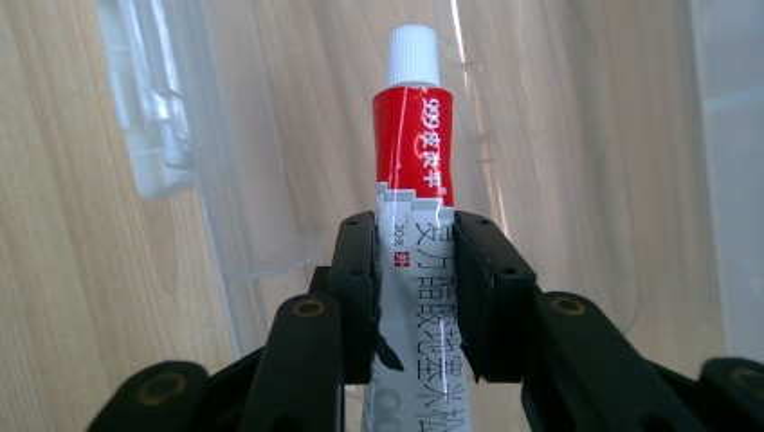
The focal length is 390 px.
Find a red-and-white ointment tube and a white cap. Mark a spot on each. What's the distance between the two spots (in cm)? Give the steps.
Red-and-white ointment tube: at (415, 400), depth ≈ 9.0 cm
White cap: at (411, 62), depth ≈ 10.7 cm
Offset across the image ≈ 8.5 cm
Depth offset = 10.7 − 9.0 = 1.7 cm
Distance = √(offset across the image² + depth offset²) = √(8.5² + 1.7²) = 8.7 cm
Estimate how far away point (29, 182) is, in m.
0.178
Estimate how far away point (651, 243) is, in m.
0.212
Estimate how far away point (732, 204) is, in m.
0.215
